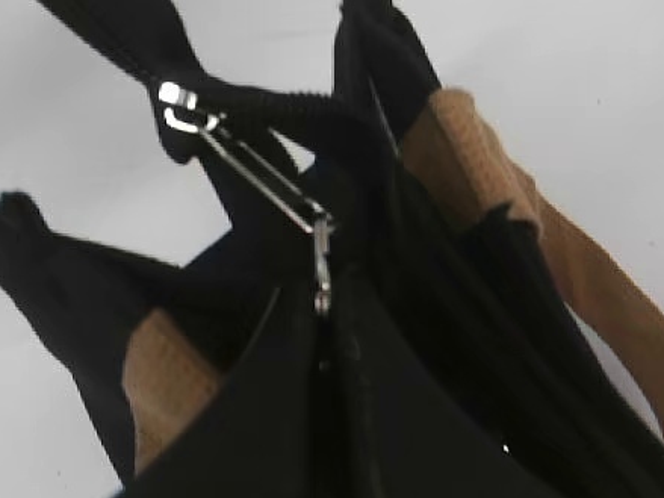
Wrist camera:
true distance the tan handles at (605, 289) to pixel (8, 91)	262 mm
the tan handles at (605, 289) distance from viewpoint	270 mm
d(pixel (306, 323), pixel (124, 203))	232 mm
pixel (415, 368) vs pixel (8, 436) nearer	pixel (415, 368)
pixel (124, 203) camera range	317 mm
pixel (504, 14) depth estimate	354 mm
